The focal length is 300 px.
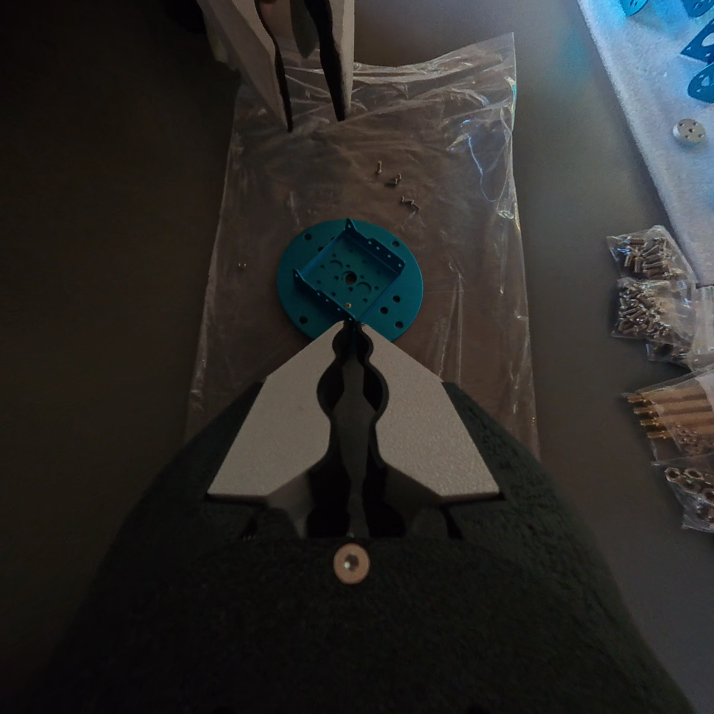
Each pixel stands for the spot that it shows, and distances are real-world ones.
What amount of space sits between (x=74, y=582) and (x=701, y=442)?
0.298 metres

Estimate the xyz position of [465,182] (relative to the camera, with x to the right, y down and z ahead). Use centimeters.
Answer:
(6.8, -11.0, 18.9)

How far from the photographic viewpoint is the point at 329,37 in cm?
13.5

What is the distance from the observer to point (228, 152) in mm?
181

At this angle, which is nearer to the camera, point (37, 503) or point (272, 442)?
point (272, 442)

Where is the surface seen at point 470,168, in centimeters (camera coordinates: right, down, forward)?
(7.3, -12.1, 19.2)

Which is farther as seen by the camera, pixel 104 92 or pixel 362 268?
pixel 104 92

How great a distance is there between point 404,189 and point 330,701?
211 millimetres

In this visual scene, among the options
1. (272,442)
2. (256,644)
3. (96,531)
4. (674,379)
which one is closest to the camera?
(256,644)

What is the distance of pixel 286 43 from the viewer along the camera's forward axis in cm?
20.8

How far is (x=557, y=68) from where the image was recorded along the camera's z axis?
0.725 feet

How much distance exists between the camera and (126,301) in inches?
6.10

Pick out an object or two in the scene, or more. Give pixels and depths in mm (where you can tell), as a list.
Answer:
- blue U-shaped bracket (347, 270): 164 mm
- silver hub (690, 132): 206 mm
- clear plastic bag (444, 193)
- teal round plate (411, 282): 166 mm

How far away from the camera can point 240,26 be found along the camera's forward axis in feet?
0.401

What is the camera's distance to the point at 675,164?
203mm

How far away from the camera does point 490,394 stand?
0.518ft

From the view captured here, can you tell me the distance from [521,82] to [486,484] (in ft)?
0.933

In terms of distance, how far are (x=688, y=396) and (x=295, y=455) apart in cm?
20.4
